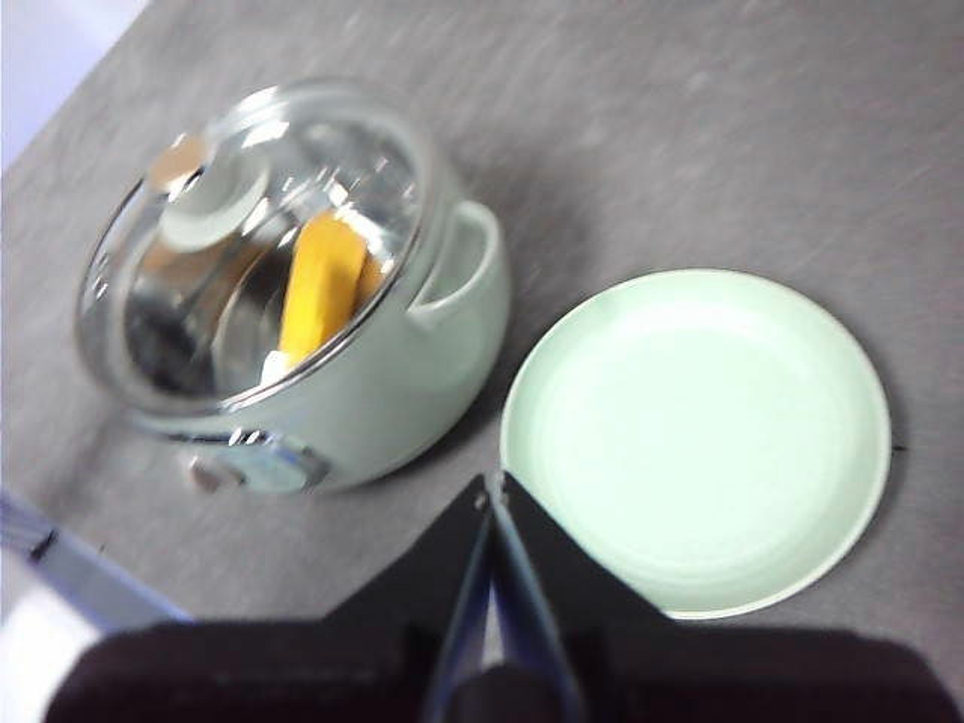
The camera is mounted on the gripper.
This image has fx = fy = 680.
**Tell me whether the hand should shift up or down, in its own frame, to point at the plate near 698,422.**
down

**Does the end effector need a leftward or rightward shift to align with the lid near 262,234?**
left

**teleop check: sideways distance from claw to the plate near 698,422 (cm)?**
11.7 to the right

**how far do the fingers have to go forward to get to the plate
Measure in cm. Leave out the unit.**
23.3

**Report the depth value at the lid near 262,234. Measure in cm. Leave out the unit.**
49.4

